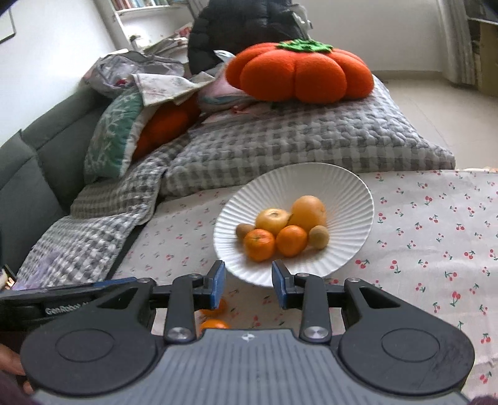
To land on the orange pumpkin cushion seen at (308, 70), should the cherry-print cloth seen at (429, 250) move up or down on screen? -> up
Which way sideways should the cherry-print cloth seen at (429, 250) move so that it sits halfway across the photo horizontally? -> left
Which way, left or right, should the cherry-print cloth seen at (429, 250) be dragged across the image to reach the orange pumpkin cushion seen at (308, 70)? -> left
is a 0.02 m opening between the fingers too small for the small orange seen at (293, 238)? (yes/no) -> yes
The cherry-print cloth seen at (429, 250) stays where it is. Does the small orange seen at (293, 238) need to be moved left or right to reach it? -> right
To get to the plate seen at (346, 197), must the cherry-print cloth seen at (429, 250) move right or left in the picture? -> left
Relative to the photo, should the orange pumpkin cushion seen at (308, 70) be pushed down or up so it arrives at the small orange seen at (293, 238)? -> down
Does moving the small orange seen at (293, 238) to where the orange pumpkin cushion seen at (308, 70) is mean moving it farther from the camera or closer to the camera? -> farther
